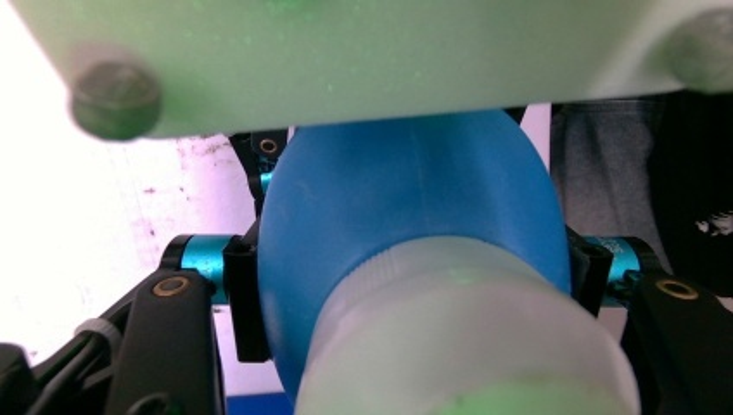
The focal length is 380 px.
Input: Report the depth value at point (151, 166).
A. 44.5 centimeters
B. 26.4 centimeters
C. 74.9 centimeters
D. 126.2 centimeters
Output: B
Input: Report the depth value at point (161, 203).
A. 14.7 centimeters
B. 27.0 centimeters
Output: B
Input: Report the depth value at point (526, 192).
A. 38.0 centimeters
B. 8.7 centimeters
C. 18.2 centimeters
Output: B
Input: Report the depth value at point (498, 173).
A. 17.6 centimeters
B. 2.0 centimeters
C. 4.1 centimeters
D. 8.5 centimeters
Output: D
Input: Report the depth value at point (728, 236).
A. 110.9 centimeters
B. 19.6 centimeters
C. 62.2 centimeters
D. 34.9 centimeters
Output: D
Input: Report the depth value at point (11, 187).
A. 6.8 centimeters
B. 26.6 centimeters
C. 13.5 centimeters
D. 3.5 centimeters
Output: B
